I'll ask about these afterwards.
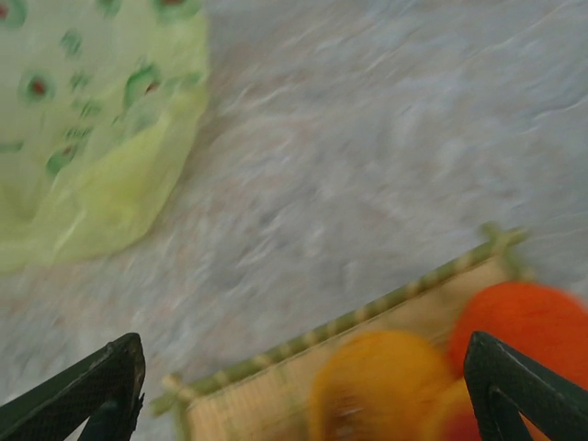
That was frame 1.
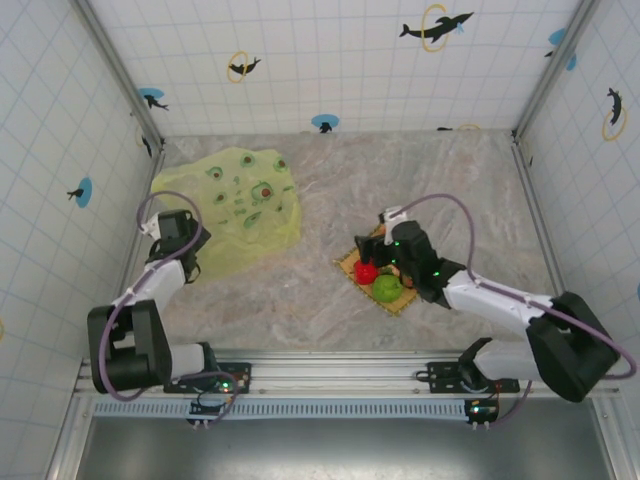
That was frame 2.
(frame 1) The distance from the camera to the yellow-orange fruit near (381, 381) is 13.6cm.
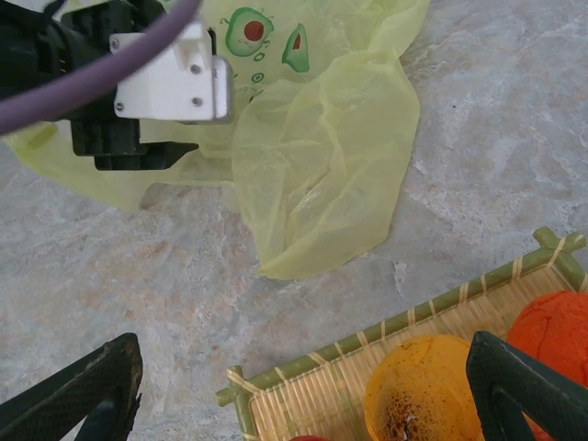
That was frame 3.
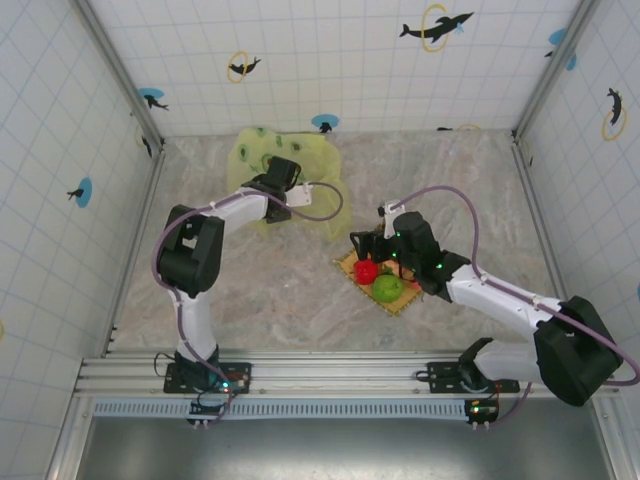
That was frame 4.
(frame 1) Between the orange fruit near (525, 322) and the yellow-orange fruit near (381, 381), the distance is 6.3cm.
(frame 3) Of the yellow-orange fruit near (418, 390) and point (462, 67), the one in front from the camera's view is the yellow-orange fruit near (418, 390).
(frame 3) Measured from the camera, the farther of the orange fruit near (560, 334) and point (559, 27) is point (559, 27).
